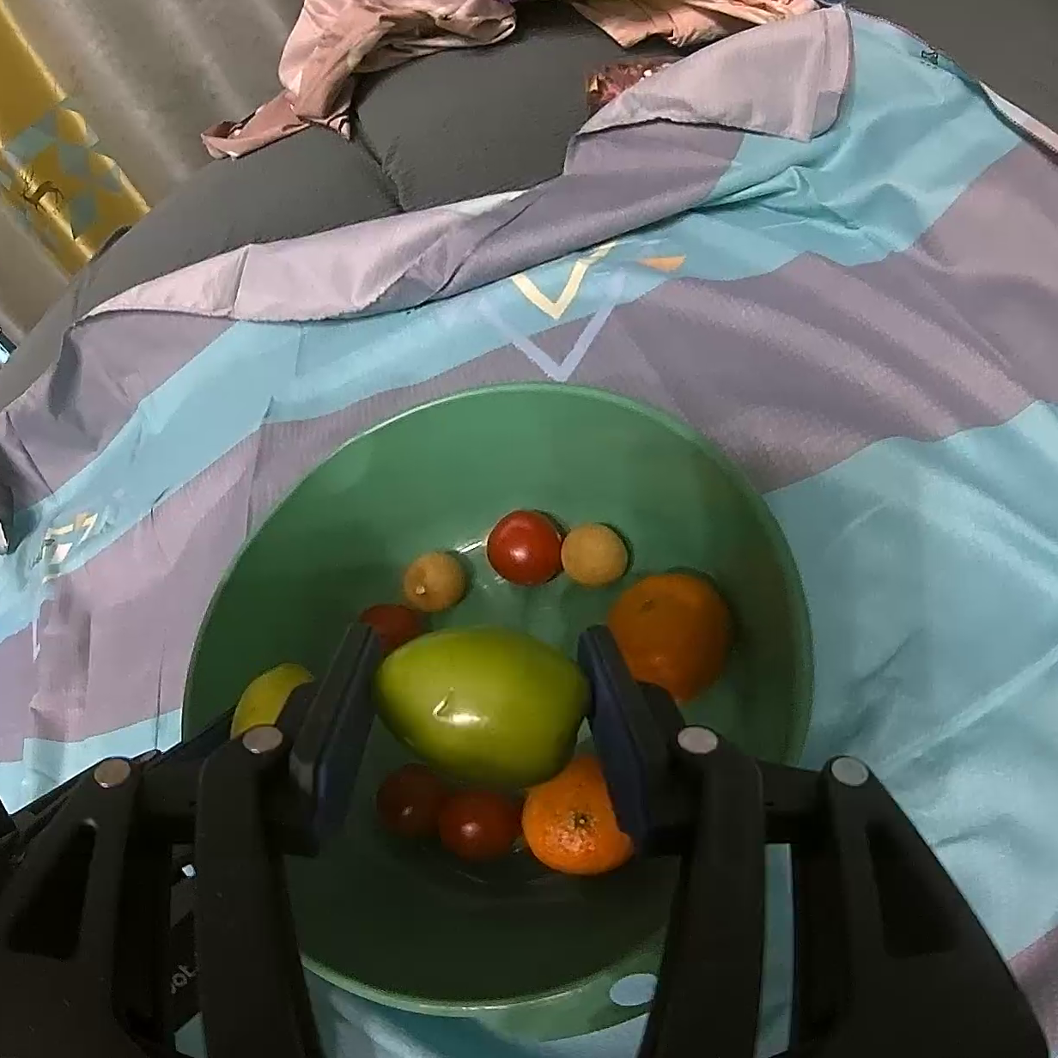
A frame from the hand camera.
(1) quick depth q: does the green fruit at pixel x=489, y=706 need to go farther from the cam or closer to the cam to get to the red fruit at pixel x=523, y=544?
Solution: Farther
(2) Taking the green fruit at pixel x=489, y=706 as the fixed target, in which direction, right or left, must the orange fruit at pixel x=671, y=625 travel within the frame?
Solution: Left
(3) Would carrying the orange fruit at pixel x=671, y=625 to the green fruit at pixel x=489, y=706 move it farther from the camera or closer to the camera?
Solution: Closer
(4) Relative to the photo, should the green bowl at pixel x=518, y=946 be pushed down or up so it arrives at the orange fruit at pixel x=671, y=625?
Solution: Up
